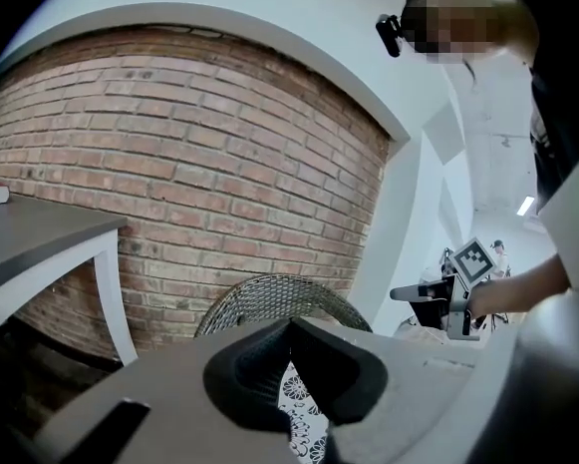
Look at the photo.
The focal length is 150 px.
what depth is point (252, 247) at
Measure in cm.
Roughly 49.9 centimetres from the viewpoint.
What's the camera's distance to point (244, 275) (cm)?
Maybe 50.2 centimetres.
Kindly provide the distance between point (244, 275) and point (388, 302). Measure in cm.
roughly 68.0 centimetres
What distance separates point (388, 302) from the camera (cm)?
Somewhere near 61.7 centimetres.
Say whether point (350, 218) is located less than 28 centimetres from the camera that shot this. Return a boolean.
False
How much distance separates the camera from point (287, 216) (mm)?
Its depth is about 531 millimetres.
